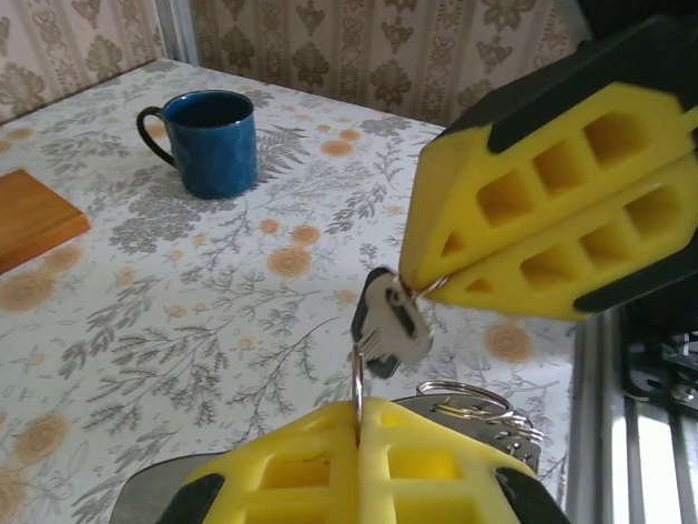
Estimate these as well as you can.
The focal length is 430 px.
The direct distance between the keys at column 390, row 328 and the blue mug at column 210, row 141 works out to 353 millimeters.
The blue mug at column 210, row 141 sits 409 millimeters from the camera.
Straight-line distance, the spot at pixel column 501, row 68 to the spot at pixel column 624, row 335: 405 millimeters.
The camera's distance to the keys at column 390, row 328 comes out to 113 millimeters.
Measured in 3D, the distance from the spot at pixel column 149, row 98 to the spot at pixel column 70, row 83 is 118 millimeters.
